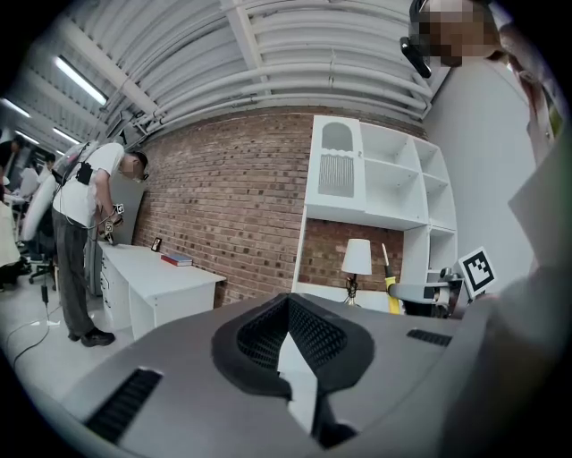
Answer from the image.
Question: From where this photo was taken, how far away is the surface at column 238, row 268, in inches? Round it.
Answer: 38 inches.

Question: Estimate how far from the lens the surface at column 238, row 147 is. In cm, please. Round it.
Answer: 117 centimetres.

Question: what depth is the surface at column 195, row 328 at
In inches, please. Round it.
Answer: 2 inches.

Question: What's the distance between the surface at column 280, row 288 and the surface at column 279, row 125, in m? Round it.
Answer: 1.47 metres.

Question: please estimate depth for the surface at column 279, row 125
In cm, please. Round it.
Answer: 115 centimetres.

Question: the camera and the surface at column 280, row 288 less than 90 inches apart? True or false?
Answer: True.

